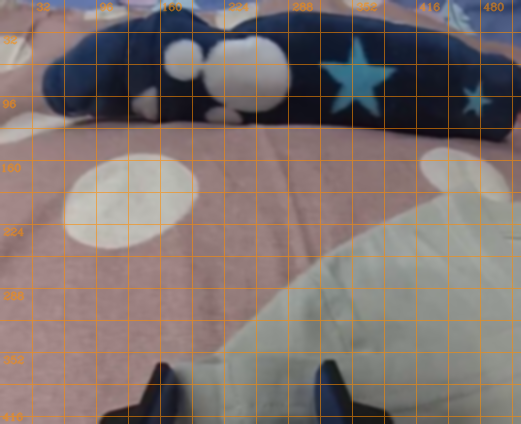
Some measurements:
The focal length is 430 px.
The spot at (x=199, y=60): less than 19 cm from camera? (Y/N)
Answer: N
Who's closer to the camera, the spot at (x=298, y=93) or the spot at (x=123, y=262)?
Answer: the spot at (x=123, y=262)
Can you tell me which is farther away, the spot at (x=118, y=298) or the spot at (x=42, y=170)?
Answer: the spot at (x=42, y=170)
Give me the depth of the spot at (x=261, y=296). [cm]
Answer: 16.2 cm
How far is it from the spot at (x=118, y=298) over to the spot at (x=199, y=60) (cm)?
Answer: 19.0 cm
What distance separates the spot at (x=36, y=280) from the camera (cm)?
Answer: 16.3 cm
